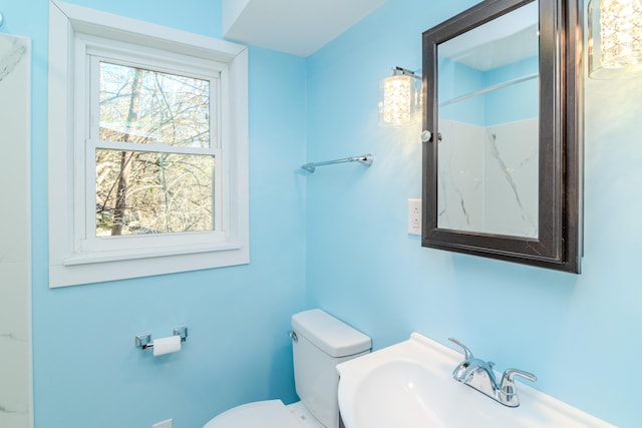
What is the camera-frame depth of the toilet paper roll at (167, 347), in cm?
141.9
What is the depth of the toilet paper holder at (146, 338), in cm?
142.2
